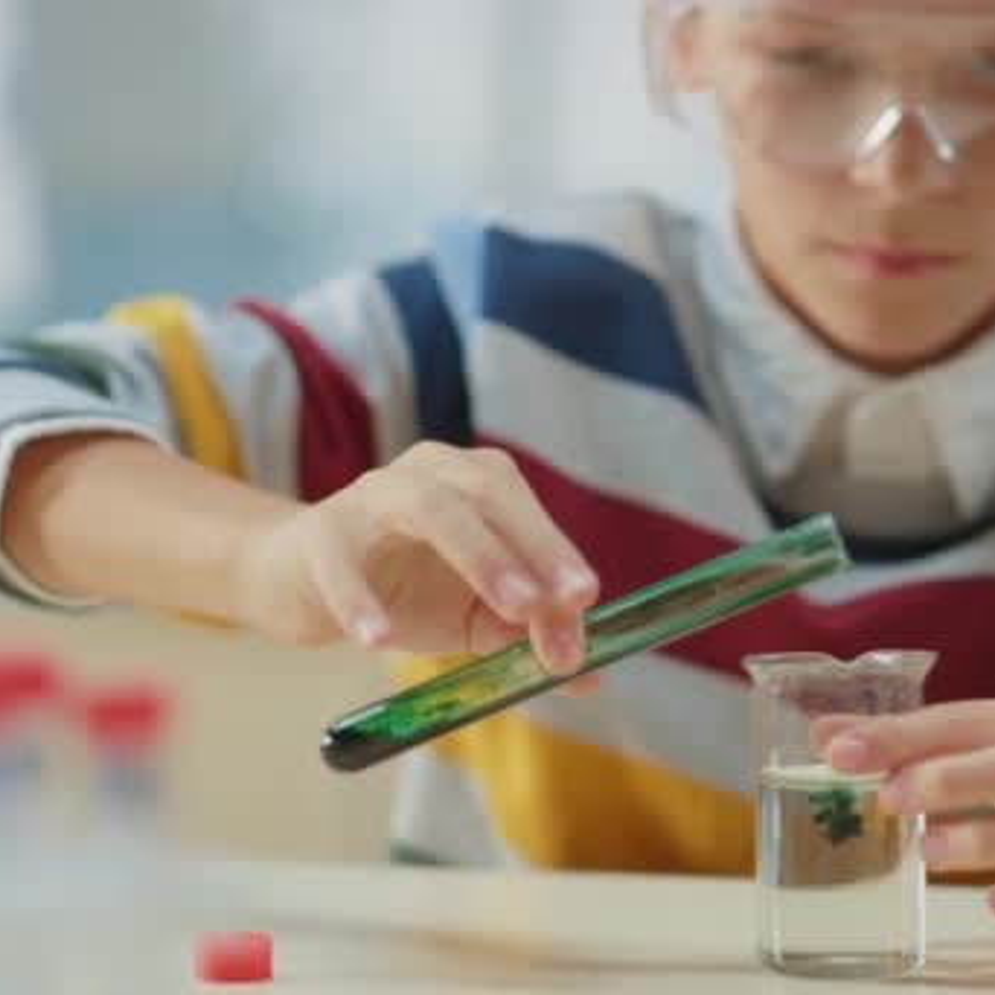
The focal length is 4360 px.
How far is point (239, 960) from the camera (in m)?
1.123
